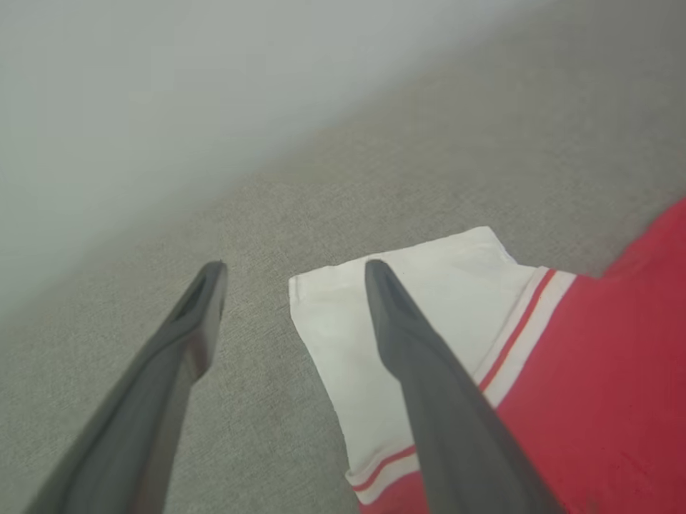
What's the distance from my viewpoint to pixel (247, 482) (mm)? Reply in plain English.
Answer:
The range from the camera to pixel (247, 482) is 189 mm.
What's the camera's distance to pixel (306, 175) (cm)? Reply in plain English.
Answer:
In this image, the depth of pixel (306, 175) is roughly 31.2 cm.
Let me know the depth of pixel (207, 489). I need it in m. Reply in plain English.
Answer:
The distance between the lens and pixel (207, 489) is 0.190 m.
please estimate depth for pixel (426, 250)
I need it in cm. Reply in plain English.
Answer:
Seen from the camera, pixel (426, 250) lies at a depth of 23.7 cm.
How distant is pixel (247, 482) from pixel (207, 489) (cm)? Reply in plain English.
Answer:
As the crow flies, pixel (207, 489) to pixel (247, 482) is 2.4 cm.
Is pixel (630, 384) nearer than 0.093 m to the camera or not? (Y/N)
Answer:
N
